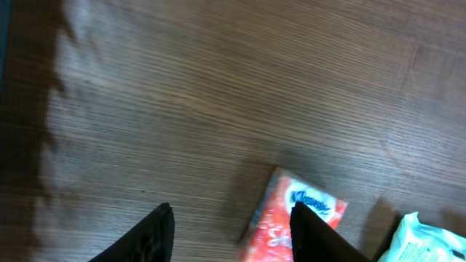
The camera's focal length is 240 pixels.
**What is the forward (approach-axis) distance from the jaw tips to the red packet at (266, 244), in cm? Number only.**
5.3

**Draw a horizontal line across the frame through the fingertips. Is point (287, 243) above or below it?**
below

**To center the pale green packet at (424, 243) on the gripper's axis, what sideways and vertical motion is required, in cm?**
right 14.9 and down 8.5

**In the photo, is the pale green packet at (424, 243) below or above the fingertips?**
below

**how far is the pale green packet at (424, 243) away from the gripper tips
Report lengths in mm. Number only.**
180

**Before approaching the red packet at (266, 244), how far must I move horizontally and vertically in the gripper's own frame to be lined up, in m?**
right 0.026 and down 0.085

